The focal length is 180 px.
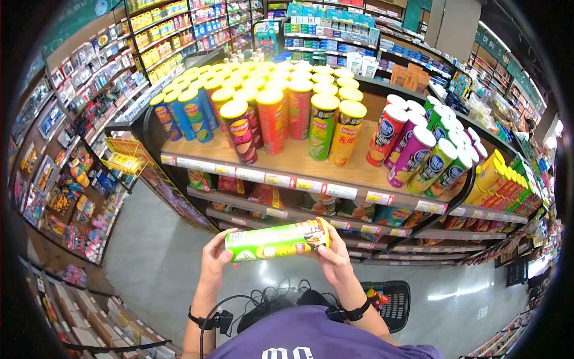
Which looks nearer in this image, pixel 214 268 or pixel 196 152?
pixel 214 268

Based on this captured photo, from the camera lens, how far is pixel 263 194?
0.76 meters

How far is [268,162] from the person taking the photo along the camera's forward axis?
586 millimetres

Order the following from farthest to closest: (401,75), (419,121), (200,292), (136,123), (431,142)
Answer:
(401,75) → (136,123) → (419,121) → (431,142) → (200,292)

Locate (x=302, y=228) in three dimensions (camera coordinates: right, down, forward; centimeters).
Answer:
(2.7, 10.0, 35.6)

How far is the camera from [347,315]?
0.35 metres

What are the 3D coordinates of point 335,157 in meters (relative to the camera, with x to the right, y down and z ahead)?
(0.140, -0.061, 0.540)

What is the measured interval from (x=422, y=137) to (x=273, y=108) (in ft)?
1.31

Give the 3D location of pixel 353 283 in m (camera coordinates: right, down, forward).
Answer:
(0.146, 0.234, 0.344)

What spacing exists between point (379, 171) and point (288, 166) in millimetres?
306

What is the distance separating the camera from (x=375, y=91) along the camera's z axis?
820 mm

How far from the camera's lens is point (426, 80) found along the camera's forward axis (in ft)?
2.11

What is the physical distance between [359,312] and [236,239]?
0.34 m

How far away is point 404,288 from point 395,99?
4.288 ft

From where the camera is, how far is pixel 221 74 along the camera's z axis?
55.0 centimetres

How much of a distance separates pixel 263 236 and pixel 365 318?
12.87 inches

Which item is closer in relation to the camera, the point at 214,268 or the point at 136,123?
the point at 214,268

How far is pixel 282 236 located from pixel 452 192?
0.69 m

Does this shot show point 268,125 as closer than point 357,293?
No

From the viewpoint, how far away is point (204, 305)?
1.028ft

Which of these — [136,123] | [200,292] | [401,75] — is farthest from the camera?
[401,75]

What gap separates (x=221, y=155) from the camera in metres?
0.61

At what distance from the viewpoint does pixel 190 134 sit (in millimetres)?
623
